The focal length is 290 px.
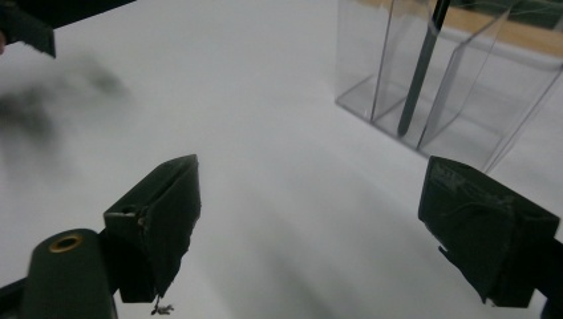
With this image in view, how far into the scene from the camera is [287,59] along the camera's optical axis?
31.0 cm

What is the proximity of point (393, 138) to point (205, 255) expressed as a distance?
15.9cm

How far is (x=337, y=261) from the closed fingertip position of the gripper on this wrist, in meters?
0.077

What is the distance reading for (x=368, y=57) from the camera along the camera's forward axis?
199 mm

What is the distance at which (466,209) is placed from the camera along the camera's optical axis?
0.242 feet

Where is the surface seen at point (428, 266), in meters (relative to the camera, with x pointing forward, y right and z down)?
(0.157, 0.081, 0.059)

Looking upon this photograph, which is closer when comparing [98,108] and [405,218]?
[405,218]

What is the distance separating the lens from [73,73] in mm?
335

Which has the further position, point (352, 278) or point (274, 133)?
point (274, 133)

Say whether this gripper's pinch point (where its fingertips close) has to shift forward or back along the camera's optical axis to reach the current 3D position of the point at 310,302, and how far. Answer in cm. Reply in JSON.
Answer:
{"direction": "forward", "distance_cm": 3.9}

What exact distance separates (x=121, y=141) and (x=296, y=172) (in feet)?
0.515

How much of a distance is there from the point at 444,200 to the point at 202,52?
0.321 m

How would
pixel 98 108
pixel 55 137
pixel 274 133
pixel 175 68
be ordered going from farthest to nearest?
pixel 175 68, pixel 98 108, pixel 55 137, pixel 274 133

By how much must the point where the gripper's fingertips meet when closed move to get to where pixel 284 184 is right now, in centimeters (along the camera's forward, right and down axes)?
(9.1, -0.6, 1.1)

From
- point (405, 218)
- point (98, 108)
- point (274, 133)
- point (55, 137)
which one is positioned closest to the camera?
point (405, 218)

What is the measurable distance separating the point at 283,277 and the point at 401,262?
0.066 metres

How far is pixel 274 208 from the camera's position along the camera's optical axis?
191 millimetres

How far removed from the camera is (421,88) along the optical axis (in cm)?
17.8

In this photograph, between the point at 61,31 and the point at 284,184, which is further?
the point at 61,31

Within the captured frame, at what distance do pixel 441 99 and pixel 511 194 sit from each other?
0.392 feet

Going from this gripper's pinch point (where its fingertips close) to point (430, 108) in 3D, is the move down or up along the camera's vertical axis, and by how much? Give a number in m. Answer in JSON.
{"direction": "up", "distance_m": 0.038}

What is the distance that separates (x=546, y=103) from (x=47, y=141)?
425 millimetres

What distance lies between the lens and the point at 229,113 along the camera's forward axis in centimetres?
25.9

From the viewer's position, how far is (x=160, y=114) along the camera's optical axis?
0.268 metres

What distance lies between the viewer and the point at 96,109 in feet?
0.932

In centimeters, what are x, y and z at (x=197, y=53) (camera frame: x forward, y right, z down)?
(33.8, -9.8, -12.3)

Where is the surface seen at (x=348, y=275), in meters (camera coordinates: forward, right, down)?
(0.158, 0.037, 0.064)
